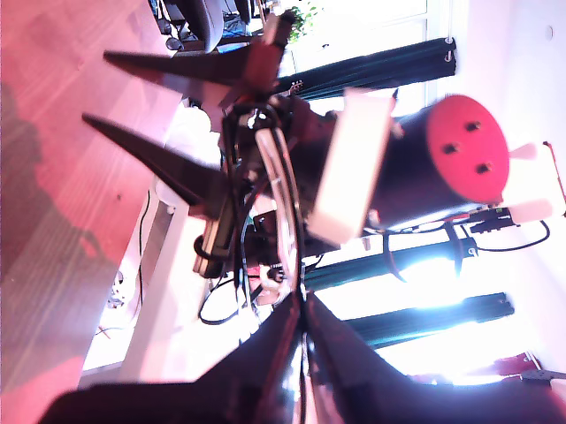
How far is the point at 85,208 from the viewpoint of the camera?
0.306m

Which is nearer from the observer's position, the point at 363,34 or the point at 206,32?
the point at 206,32

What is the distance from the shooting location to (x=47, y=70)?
0.293m

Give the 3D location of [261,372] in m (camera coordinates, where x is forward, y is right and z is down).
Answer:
(0.083, -0.006, 0.032)

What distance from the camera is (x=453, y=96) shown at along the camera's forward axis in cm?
21.2

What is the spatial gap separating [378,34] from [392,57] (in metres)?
0.331

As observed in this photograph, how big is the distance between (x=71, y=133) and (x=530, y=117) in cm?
341.2

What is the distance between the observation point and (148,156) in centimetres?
21.7

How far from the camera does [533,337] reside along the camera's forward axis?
130.36 inches

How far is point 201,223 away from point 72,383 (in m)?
0.298

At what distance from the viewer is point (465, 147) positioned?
0.207 metres

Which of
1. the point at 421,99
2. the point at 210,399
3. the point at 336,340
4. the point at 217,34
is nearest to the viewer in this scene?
the point at 210,399

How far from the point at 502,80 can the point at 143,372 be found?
3.708m

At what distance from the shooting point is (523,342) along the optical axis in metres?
3.434

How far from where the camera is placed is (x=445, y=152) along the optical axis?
0.661ft

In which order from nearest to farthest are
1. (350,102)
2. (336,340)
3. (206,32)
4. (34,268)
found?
(336,340), (350,102), (34,268), (206,32)

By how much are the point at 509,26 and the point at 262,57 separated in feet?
11.836

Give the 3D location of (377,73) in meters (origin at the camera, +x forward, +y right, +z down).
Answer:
(3.848, 0.844, -1.375)

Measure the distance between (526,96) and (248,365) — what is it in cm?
356.8

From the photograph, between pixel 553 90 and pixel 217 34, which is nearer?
pixel 217 34

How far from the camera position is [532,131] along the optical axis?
300.9 cm

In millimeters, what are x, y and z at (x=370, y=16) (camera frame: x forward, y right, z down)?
(3844, 774, -1920)
